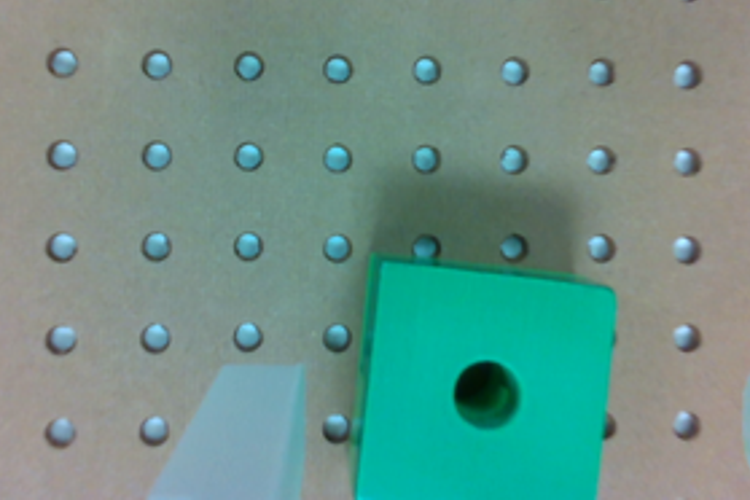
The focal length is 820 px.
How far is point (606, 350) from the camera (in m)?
0.206
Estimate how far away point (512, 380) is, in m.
0.209
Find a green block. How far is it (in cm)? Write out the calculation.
Pixel: (506, 420)
Opposite edges: (361, 376), (605, 400)
Size in pixels = sqrt((605 - 361)^2 + (400 - 376)^2) = 245 px
True size ≈ 6.1 cm
Depth = focal length * true size / size in pixels = 820 * 6.1 / 245 = 20.4 cm
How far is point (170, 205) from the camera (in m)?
0.229
